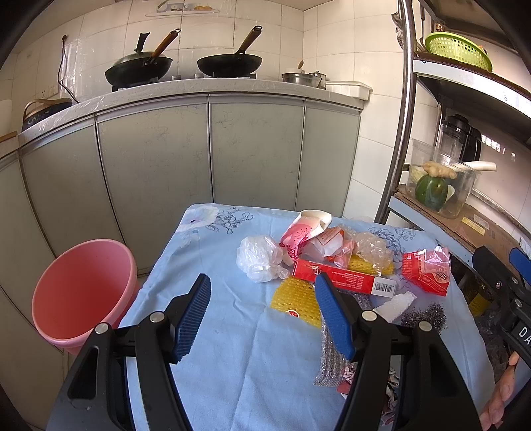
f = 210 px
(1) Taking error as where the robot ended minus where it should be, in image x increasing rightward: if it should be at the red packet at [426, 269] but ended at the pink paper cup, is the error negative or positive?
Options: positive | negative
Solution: negative
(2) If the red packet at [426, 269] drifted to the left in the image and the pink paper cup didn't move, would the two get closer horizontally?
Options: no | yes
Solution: yes
